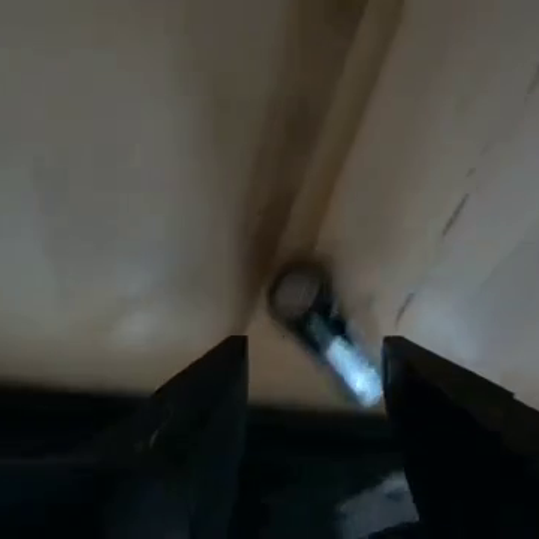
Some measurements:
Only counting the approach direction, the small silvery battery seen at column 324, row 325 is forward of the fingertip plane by 0.7 centimeters.
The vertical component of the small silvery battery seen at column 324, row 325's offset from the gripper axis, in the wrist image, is 0.4 centimeters up.
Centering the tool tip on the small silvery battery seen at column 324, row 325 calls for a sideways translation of 0.3 centimeters right.
